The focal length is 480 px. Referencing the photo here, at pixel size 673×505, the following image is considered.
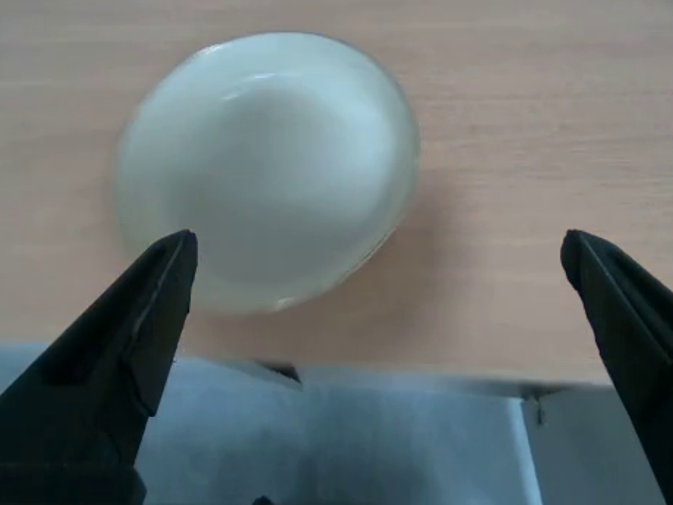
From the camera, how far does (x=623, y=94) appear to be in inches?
9.16

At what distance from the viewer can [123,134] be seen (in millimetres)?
249

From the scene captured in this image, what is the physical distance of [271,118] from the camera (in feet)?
0.818

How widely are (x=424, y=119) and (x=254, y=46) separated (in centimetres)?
9.3

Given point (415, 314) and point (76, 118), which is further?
point (76, 118)

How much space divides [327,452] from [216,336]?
78.5 cm

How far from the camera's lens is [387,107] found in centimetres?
22.9

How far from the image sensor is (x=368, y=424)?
0.916 m

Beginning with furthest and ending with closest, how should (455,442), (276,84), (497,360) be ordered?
(455,442)
(276,84)
(497,360)

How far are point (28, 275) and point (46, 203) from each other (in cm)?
3.9

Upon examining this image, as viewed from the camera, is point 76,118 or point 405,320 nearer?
point 405,320

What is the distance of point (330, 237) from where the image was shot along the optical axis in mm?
219

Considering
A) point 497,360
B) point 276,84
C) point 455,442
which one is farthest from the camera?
point 455,442

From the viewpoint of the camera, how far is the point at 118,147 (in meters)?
0.255

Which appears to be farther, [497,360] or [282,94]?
[282,94]

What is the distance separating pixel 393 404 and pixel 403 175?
0.768 metres

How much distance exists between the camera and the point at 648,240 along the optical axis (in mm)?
202

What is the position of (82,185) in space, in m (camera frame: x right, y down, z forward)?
(-0.129, -0.034, 0.248)

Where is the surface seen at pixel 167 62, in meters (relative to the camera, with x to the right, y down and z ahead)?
(-0.096, -0.108, 0.276)

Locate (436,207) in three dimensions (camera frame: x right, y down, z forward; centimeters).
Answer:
(4.6, -2.0, 22.0)

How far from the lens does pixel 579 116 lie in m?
0.231

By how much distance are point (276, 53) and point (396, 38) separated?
0.069m

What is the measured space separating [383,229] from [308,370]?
2.70 inches
